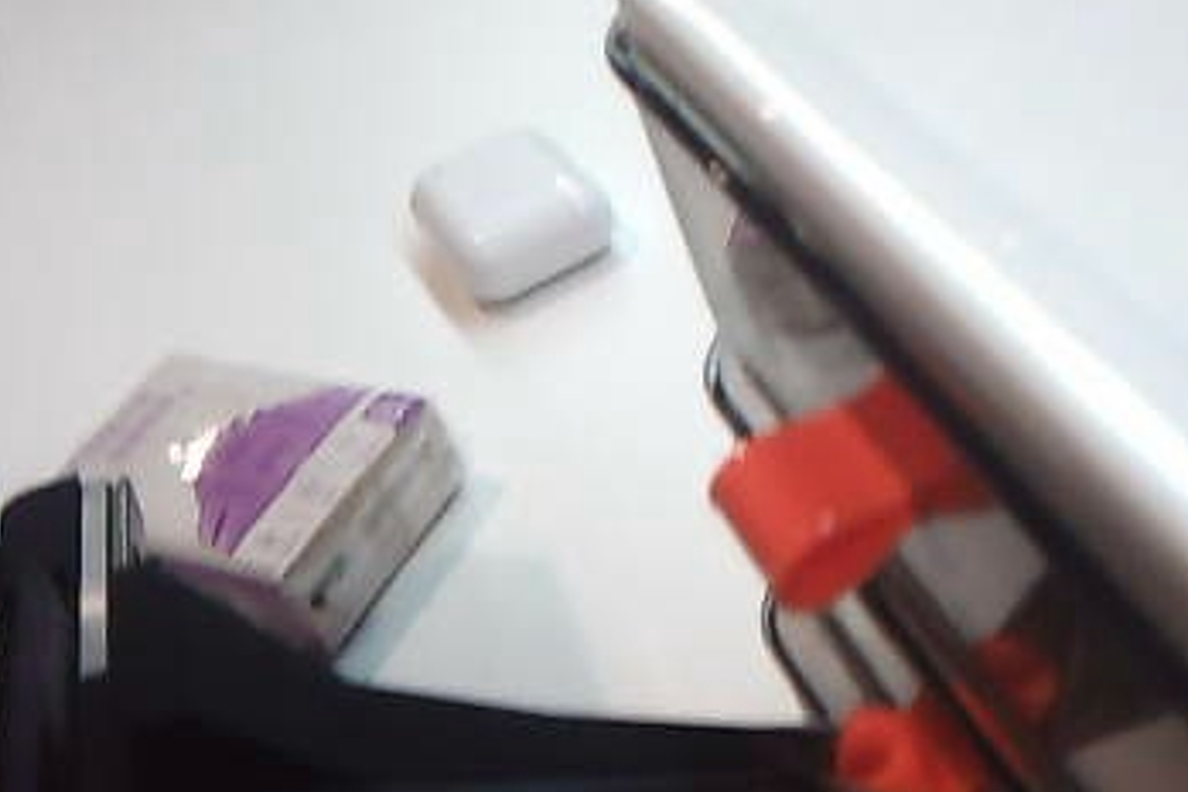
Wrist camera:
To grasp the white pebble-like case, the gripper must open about 40mm.
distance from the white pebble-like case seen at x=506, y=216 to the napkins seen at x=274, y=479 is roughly 100mm
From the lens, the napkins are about 318mm away.
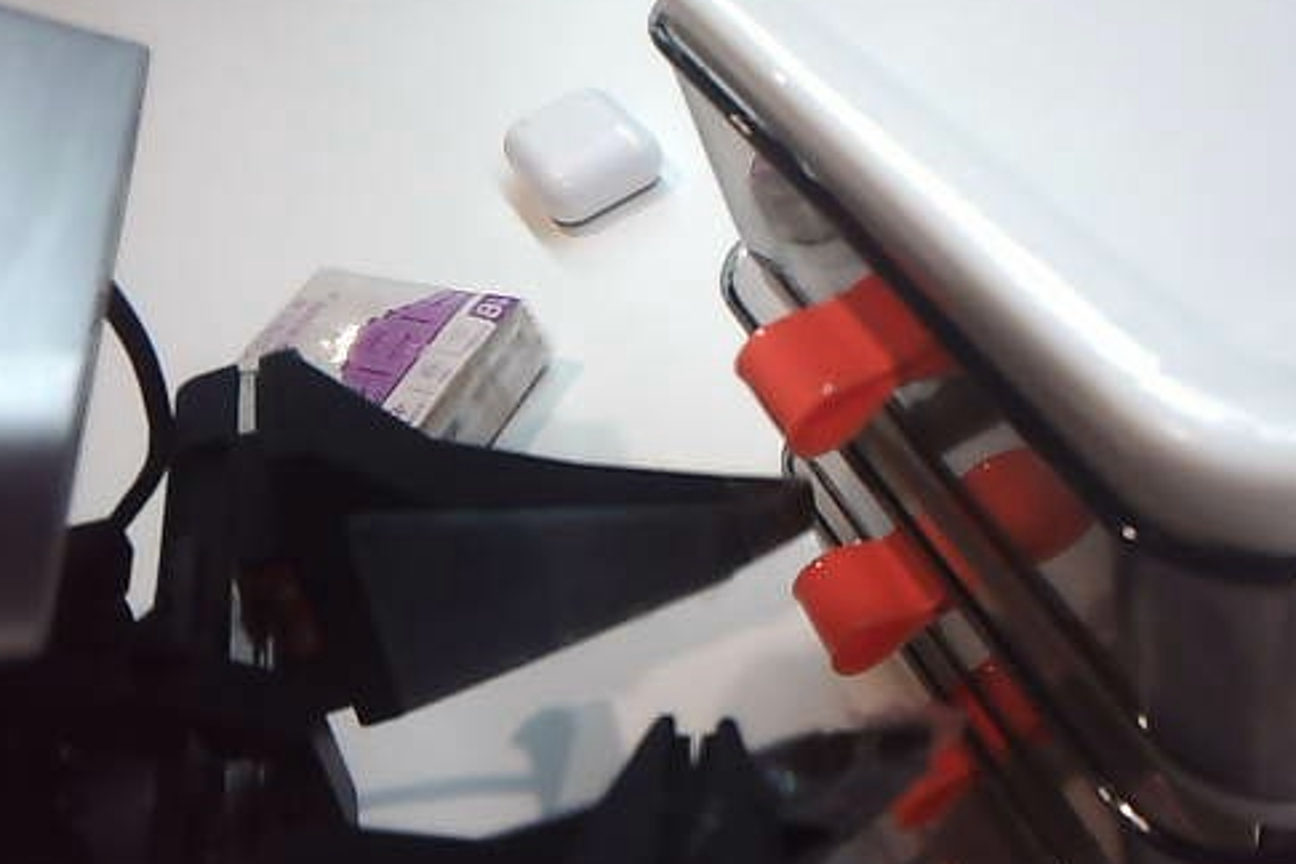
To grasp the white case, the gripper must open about 40mm.
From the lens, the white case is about 390mm away.
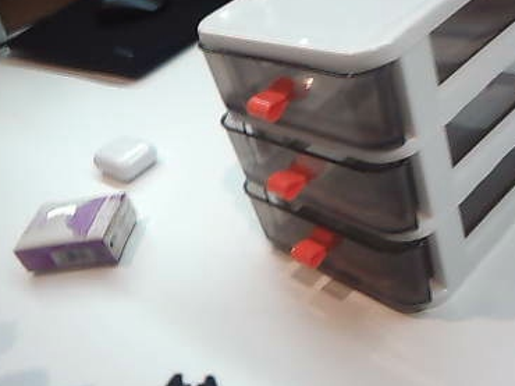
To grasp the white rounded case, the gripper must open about 48mm.
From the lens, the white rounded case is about 544mm away.
